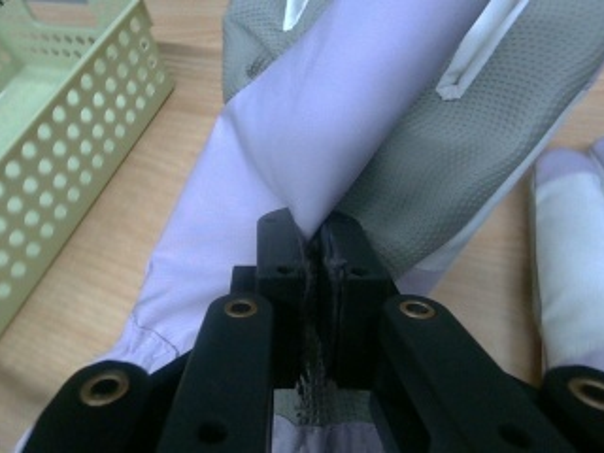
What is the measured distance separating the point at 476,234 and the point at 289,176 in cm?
16.5

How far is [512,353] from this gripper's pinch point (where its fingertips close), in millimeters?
150

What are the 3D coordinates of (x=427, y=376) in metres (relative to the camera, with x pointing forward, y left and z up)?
(0.058, -0.017, -0.020)

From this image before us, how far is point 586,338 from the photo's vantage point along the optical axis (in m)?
0.174

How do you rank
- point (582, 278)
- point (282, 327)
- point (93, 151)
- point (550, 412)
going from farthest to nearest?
point (93, 151), point (582, 278), point (282, 327), point (550, 412)

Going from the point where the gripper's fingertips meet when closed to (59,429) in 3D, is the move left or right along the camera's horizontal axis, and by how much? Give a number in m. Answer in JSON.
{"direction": "left", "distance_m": 0.027}

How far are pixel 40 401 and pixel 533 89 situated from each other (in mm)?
271

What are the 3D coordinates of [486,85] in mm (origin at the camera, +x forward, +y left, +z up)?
(105, -45, 35)

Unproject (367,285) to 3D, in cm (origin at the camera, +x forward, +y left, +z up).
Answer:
(7.7, -1.2, -1.1)

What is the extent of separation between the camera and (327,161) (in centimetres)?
9.9

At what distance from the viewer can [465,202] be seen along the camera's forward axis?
0.108 m

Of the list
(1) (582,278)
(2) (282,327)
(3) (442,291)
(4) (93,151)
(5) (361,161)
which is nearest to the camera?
(2) (282,327)

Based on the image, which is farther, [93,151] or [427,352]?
[93,151]

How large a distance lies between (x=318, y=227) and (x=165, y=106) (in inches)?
10.77

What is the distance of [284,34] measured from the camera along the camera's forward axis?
0.144m

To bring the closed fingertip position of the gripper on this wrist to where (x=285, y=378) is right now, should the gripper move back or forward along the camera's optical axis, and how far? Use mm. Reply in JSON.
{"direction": "back", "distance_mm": 32}

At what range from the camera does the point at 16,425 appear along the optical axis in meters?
0.215

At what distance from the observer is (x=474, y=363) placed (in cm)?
6.0

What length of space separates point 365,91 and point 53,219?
24.5 centimetres

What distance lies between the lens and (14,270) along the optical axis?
240mm

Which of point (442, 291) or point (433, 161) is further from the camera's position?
point (442, 291)

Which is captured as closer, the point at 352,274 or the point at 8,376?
the point at 352,274

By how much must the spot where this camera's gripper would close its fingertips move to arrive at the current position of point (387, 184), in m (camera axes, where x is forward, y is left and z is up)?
(0.003, -0.025, 0.018)

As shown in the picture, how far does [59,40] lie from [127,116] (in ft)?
0.433

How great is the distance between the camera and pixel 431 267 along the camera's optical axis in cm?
12.1

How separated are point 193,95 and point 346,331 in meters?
0.305

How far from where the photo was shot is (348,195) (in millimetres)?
122
